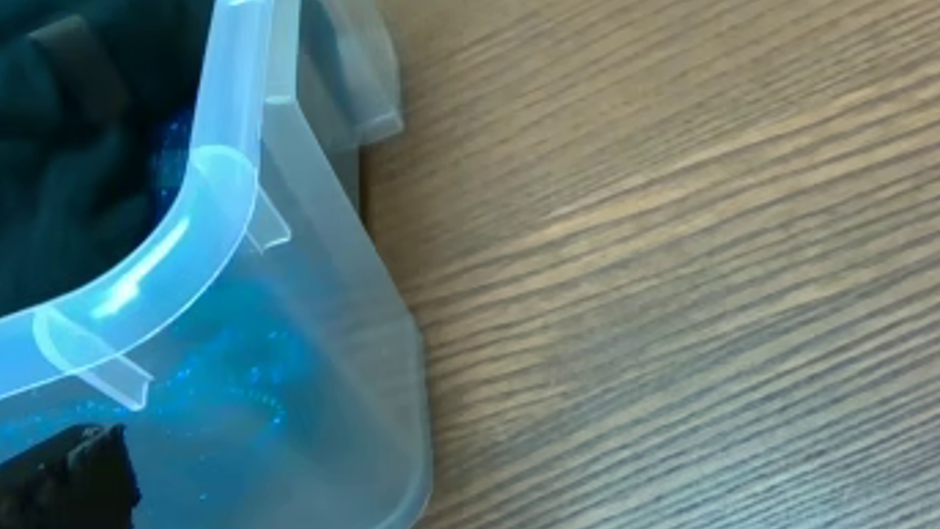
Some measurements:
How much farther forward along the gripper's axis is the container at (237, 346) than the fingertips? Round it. 3 inches.
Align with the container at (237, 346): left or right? Left.
